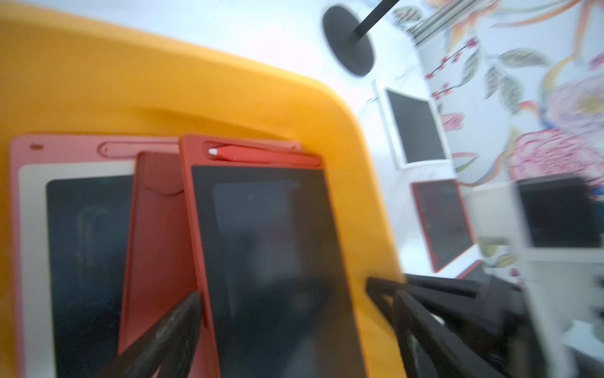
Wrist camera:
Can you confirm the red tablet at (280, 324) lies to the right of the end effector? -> No
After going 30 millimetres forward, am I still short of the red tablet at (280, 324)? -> No
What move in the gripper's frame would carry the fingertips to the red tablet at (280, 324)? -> Left: 12 millimetres, down: 41 millimetres, forward: 16 millimetres
